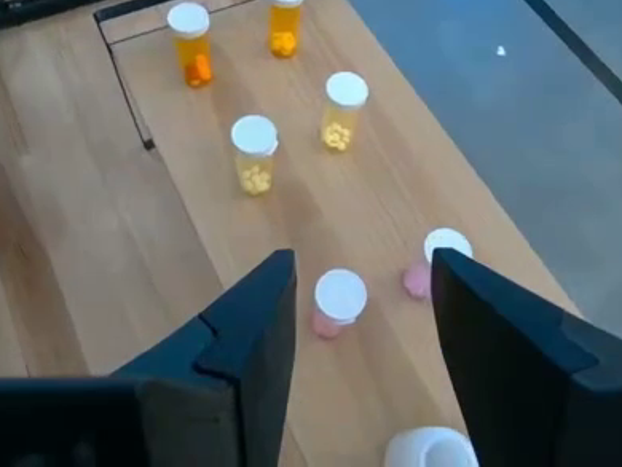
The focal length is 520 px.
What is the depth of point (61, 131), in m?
0.523
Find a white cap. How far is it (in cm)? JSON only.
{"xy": [187, 15], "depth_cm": 34.0}
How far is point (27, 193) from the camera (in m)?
0.488
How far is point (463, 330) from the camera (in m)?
0.087
